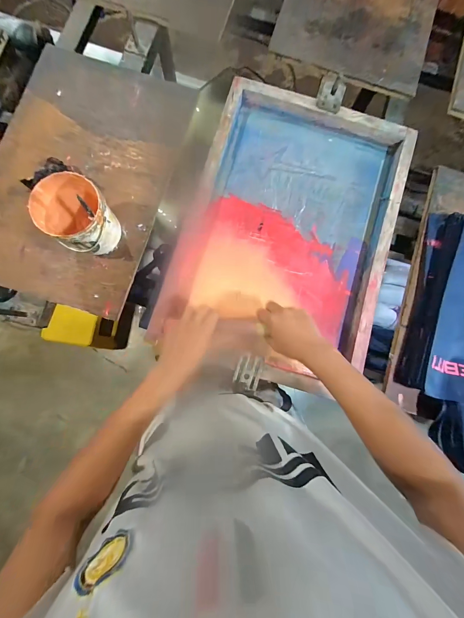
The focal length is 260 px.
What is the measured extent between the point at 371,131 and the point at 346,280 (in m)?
0.360

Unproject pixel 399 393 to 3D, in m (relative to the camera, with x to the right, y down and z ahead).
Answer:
(0.374, 0.189, 0.579)

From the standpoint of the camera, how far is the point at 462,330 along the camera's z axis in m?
0.595

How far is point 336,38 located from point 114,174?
69.4 cm

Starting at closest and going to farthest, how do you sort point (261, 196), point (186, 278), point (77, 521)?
point (77, 521)
point (186, 278)
point (261, 196)

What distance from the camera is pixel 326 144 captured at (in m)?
0.626

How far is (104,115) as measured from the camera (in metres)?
0.631

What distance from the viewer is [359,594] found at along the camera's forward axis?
0.564 ft

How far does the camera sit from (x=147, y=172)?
629 millimetres

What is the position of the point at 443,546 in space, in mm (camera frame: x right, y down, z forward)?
(190, 213, 233)

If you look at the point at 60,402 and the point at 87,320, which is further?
the point at 60,402

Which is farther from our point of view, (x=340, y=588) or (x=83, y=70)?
(x=83, y=70)

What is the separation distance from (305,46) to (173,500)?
1.014 m

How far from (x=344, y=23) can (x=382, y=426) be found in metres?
0.995

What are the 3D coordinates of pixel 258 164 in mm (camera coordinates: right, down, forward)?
(65, -355, 636)

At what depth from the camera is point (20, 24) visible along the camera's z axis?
155.8 cm

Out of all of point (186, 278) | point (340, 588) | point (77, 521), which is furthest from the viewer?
point (186, 278)

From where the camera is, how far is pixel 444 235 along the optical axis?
0.600 meters

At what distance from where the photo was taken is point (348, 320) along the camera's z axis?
58.9cm

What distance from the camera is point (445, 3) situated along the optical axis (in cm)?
126.0

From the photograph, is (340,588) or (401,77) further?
(401,77)

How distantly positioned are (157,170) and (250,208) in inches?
9.74

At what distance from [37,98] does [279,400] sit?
906mm
